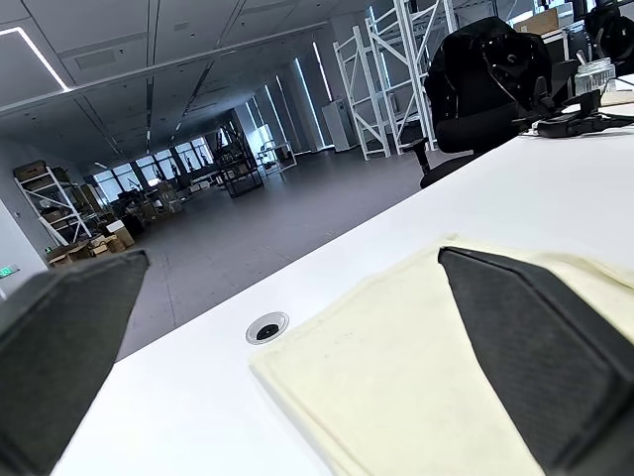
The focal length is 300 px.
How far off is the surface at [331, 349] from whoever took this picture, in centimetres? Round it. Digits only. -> 33
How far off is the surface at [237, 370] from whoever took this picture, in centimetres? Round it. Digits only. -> 35
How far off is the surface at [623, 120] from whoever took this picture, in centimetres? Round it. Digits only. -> 60
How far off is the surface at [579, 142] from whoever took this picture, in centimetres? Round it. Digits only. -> 64
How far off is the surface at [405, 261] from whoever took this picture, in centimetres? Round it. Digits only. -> 44
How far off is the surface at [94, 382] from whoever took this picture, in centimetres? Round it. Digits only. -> 7
